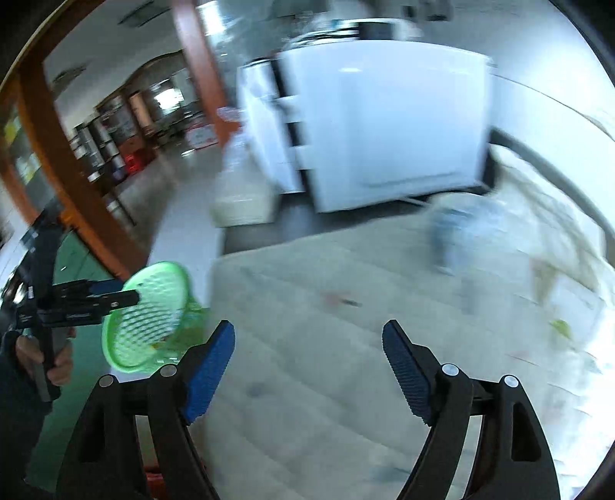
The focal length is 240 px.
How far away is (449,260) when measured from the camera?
0.254 metres

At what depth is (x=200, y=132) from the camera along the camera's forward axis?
3253 mm

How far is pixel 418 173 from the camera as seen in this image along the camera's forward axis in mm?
301

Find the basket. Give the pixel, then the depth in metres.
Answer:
(150,312), 0.515 metres

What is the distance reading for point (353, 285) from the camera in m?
0.266

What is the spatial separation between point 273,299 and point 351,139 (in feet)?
0.706

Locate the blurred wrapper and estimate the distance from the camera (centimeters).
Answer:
[454,227], 22.5 centimeters

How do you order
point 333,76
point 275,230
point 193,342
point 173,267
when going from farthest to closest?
1. point 173,267
2. point 193,342
3. point 275,230
4. point 333,76

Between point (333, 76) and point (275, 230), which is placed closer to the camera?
point (333, 76)

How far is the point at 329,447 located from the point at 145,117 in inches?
241.88

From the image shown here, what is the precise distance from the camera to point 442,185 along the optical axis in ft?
1.043

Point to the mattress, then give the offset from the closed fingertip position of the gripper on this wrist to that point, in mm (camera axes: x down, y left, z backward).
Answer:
(327,365), offset (64, -19, -83)

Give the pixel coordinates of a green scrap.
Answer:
(561, 327)

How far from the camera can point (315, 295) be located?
0.878 ft

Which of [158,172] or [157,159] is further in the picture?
[157,159]

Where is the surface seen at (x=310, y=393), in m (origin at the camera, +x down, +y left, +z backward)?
(0.123, -0.004, -0.198)

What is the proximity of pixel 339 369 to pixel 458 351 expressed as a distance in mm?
122

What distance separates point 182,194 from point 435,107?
8.866ft

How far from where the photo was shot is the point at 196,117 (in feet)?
14.081

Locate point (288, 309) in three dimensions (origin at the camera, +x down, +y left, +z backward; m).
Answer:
(0.053, 0.021, -0.262)

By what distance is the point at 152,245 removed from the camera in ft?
5.928
